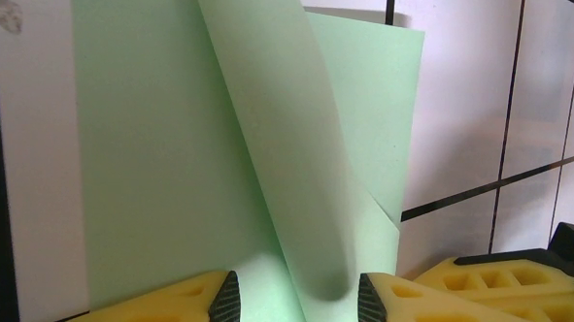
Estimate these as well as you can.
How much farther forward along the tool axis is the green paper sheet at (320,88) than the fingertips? Around 21 millimetres.
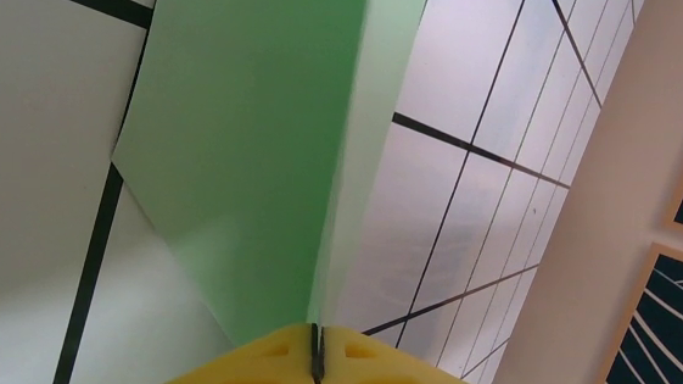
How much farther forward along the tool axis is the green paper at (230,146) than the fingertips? Around 34 millimetres.
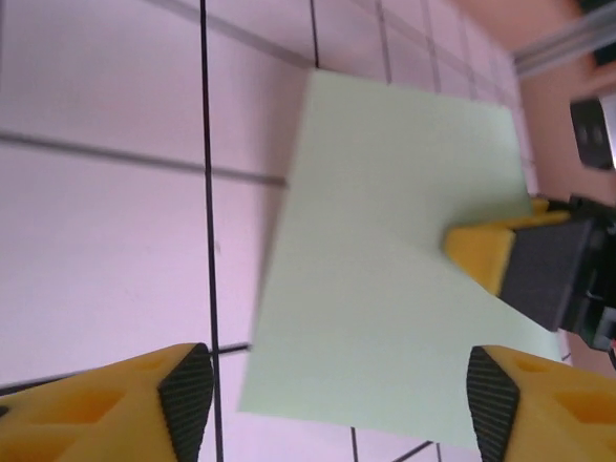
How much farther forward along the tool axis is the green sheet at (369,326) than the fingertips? Around 112 millimetres.
